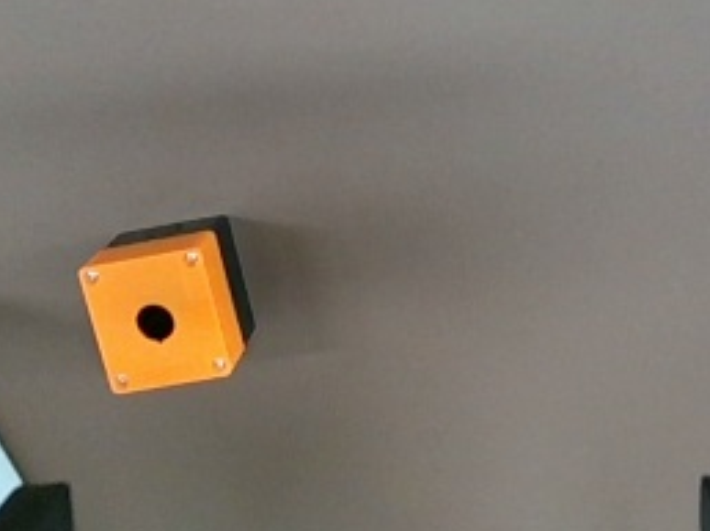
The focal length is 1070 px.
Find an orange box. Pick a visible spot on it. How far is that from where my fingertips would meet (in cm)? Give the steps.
Where the fingertips would meet: at (387, 499), depth ≈ 16.4 cm
Orange box: at (166, 298), depth ≈ 59.2 cm
Ahead = object depth - fingertip depth = 59.2 - 16.4 = 42.8 cm
Right of the fingertips ≈ -15.1 cm
Down from the fingertips ≈ 4.4 cm
Straight-line distance = sqrt(ahead^2 + right^2 + down^2) = sqrt(42.8^2 + (-15.1)^2 + 4.4^2) = 45.6 cm
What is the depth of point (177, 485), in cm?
68.6
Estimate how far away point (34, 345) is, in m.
0.668
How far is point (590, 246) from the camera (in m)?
0.642
